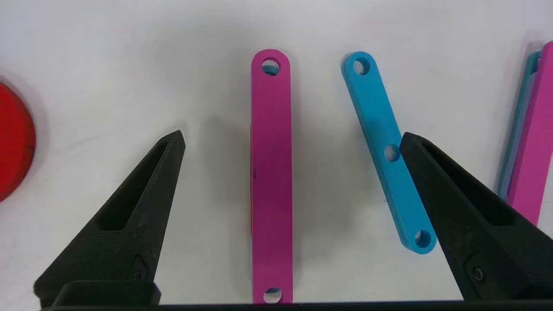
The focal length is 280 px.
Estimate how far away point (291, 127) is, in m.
0.153
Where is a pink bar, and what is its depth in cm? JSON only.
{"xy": [271, 173], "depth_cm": 13.7}
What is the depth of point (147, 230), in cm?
8.1
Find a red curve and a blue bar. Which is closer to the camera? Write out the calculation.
Red curve: pixel (15, 143), depth: about 12.4 cm
Blue bar: pixel (379, 125), depth: about 15.5 cm
Comparison: 12.4 < 15.5
Closer: red curve
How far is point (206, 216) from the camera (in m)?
0.141
